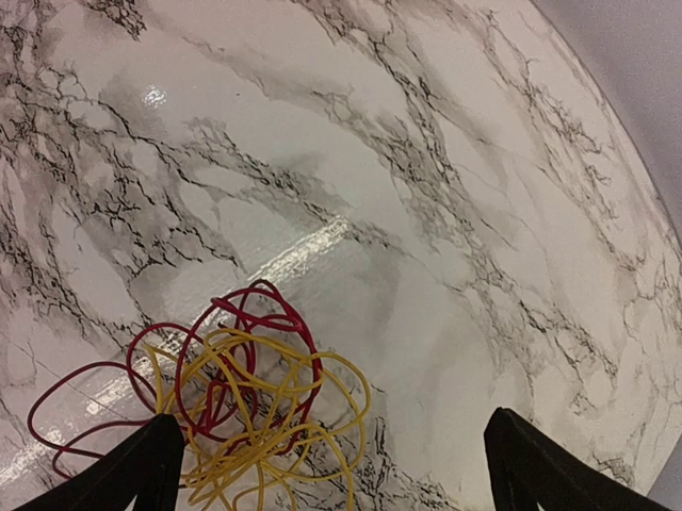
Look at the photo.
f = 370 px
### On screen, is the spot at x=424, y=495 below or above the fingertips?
Below.

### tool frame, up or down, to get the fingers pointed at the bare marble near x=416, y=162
Up.

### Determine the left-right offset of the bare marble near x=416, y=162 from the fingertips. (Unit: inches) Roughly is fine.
2 in right.

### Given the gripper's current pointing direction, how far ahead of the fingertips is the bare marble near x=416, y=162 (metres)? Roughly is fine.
0.14 m.

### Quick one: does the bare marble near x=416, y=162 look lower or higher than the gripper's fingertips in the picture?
Higher.

